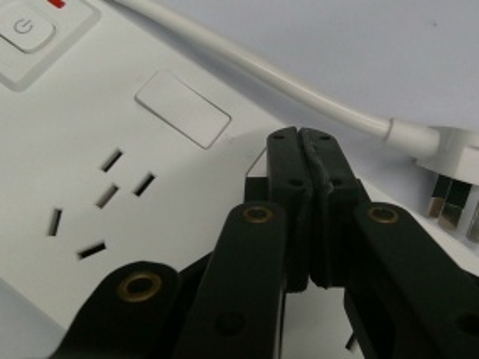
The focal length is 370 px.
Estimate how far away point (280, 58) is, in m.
0.156
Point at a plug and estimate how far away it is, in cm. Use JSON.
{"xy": [478, 160], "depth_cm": 11.5}
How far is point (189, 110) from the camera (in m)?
0.118
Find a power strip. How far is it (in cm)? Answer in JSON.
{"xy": [90, 147], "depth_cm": 11.2}
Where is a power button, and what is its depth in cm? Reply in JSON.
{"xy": [24, 27], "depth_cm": 11.8}
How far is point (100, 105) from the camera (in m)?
0.116
